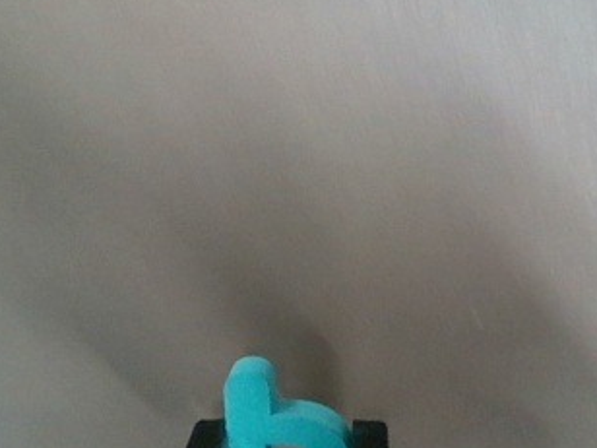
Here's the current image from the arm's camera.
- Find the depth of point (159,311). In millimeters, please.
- Roughly 176 mm from the viewpoint.
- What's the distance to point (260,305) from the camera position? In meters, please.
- Roughly 0.172 m from the viewpoint.
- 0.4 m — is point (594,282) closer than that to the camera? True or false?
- True
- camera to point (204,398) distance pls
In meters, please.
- About 0.179 m.
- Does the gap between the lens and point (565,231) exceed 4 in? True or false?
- True
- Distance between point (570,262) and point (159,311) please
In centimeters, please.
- I get 9.2 cm.
